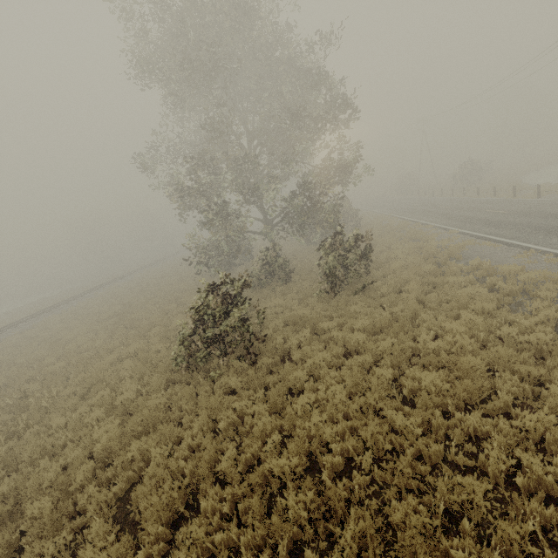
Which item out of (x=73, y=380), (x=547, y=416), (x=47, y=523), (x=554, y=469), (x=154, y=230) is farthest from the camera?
(x=154, y=230)

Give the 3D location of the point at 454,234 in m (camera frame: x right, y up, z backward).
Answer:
(11.35, 2.90, -18.03)

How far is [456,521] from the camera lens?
4.18 m

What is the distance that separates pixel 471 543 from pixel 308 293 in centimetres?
1076

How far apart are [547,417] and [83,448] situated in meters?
10.6

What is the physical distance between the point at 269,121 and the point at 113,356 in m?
19.1

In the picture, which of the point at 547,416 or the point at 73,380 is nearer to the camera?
the point at 547,416

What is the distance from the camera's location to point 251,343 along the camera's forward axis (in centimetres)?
891

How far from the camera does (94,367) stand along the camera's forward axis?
12547mm

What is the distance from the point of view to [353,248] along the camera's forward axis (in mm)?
13219

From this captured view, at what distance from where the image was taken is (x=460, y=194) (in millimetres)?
33031

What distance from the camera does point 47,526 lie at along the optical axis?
5.52 metres

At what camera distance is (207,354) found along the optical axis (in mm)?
9797

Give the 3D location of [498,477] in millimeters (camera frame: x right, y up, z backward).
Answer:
(3491, -3158, -4441)

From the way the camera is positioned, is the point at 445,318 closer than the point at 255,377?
No

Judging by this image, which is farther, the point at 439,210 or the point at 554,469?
the point at 439,210

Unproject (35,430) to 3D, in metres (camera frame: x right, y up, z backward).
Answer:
(-7.51, -4.66, -8.59)

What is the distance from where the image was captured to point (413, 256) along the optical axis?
14445mm

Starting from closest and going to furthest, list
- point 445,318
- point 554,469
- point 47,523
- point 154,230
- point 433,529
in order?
point 433,529 → point 554,469 → point 47,523 → point 445,318 → point 154,230

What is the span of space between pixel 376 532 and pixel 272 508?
1.80 metres

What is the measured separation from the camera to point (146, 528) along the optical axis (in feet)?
16.4
